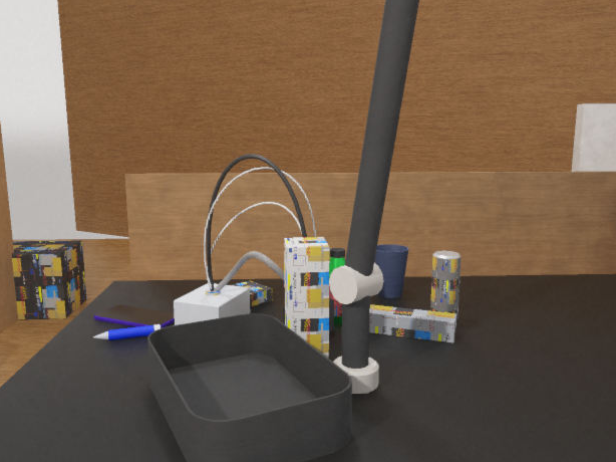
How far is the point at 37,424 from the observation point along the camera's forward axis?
719mm

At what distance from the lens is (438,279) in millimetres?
1060

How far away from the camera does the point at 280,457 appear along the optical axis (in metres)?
0.622

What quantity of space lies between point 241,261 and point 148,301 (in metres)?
0.324

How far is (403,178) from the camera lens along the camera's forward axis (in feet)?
5.074

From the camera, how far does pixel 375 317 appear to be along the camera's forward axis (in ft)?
3.338

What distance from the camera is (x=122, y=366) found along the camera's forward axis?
0.890 m

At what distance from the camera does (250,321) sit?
0.916m

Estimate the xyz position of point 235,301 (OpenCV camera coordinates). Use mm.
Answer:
(-140, 136, 1069)

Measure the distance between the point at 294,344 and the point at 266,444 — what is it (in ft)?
0.759

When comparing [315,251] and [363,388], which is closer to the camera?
[363,388]

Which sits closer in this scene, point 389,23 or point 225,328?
point 389,23

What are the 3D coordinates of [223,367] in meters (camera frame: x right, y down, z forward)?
(-0.134, 0.215, 0.878)

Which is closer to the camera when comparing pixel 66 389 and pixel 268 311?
pixel 66 389

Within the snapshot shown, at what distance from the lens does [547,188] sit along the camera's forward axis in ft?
5.150

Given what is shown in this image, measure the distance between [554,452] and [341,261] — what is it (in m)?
0.509

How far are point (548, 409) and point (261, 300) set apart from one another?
0.618m
